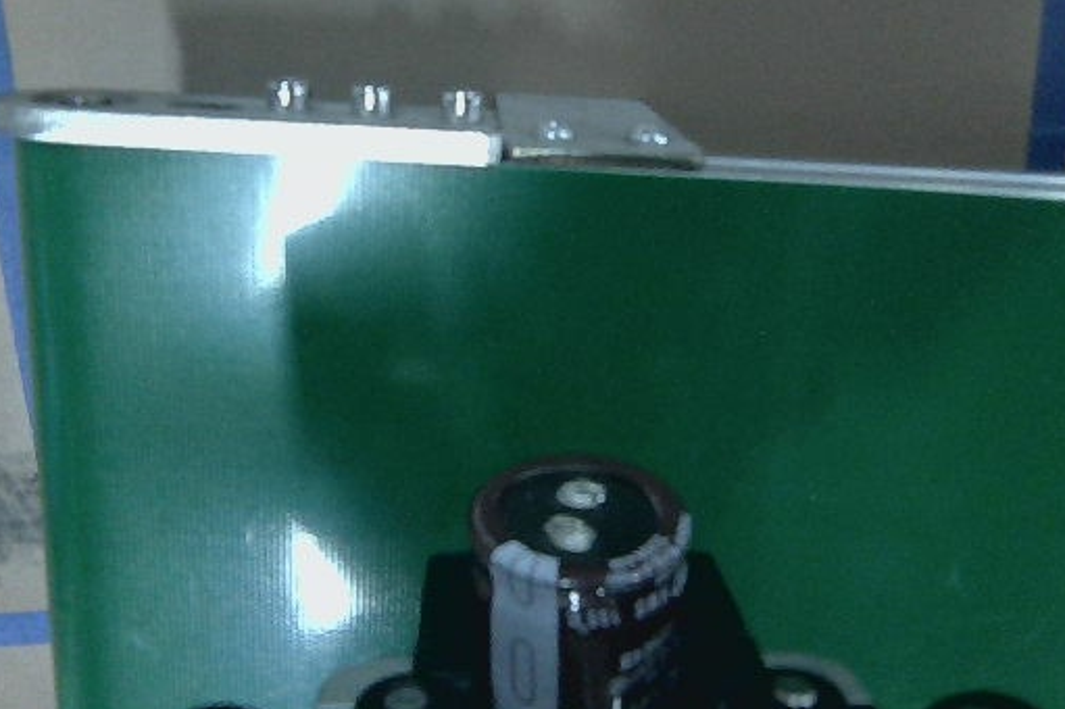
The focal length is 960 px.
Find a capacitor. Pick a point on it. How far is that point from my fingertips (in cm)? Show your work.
Where the fingertips would meet: at (567, 612), depth: about 16.0 cm
Capacitor: at (582, 539), depth: about 13.9 cm
Ahead = object depth - fingertip depth = 13.9 - 16.0 = -2.1 cm
Right of the fingertips: about 0.0 cm
Down from the fingertips: about -1.9 cm
Straight-line distance = sqrt(ahead^2 + right^2 + down^2) = sqrt((-2.1)^2 + 0.0^2 + (-1.9)^2) = 2.8 cm
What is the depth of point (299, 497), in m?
0.172
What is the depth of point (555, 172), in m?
0.157
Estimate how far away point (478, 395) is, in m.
0.168
